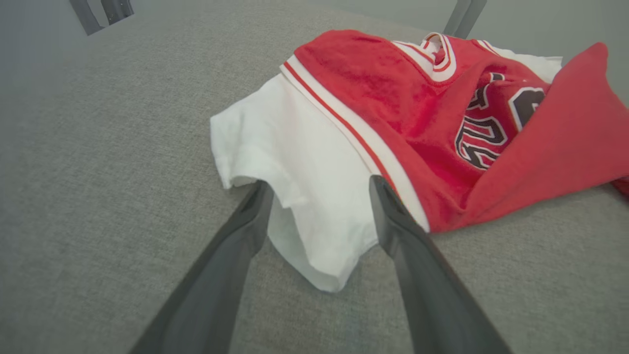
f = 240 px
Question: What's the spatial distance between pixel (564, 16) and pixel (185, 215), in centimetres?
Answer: That's roughly 87.7cm.

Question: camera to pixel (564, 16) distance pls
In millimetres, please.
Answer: Depth: 530mm.

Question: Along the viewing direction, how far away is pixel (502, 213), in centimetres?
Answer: I'd say 13.6cm.

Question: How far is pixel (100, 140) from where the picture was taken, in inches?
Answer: Roughly 5.9in.

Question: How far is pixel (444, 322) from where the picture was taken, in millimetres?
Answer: 55mm or so.

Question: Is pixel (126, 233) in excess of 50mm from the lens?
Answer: yes

